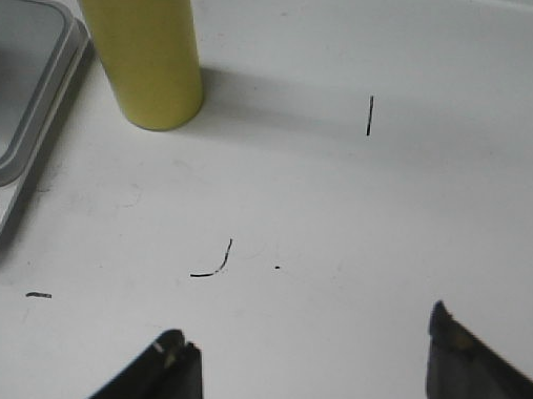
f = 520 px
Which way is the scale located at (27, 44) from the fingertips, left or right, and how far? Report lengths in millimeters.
That's 192 millimeters to the left.
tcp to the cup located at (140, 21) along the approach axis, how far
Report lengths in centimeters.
The cup located at (140, 21): 21.0 centimeters.
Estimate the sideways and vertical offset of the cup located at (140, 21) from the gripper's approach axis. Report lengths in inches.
In the gripper frame, pointing the fingers straight at the cup located at (140, 21) calls for a shift of 3.7 inches to the left and 2.9 inches up.
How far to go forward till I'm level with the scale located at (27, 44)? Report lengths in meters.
Around 0.278 meters to go.
